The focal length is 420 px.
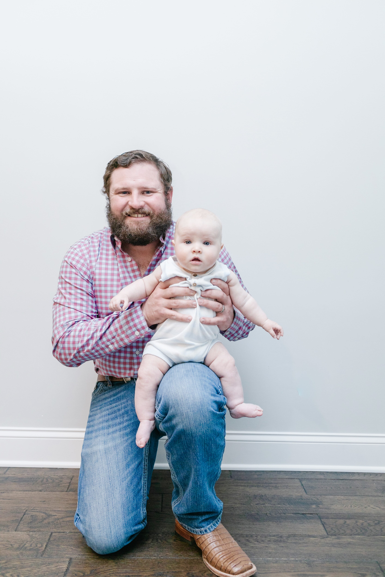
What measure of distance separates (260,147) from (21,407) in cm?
175

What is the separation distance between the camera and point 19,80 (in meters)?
1.92

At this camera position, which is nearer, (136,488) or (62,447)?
(136,488)

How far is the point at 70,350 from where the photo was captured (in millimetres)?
1501

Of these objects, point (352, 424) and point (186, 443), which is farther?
point (352, 424)

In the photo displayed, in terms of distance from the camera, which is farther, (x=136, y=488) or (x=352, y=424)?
(x=352, y=424)

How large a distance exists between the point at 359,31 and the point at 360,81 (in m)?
0.22

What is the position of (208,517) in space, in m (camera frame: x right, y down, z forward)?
(0.05, 0.77, 1.39)

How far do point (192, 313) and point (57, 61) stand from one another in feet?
4.49

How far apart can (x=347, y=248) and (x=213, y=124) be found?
879 mm

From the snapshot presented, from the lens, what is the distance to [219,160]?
77.4 inches

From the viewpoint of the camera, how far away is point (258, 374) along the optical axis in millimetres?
2096

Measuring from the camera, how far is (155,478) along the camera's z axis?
6.50 ft

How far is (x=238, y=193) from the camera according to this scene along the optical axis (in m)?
1.99

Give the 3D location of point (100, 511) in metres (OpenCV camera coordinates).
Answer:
(-0.32, 0.77, 1.44)

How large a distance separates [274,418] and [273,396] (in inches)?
4.5

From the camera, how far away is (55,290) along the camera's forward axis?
2043 millimetres

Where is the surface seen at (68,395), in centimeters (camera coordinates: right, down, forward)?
(-63, 54, 210)

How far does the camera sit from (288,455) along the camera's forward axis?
2098 millimetres

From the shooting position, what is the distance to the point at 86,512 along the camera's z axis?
4.79 feet

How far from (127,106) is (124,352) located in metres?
1.14
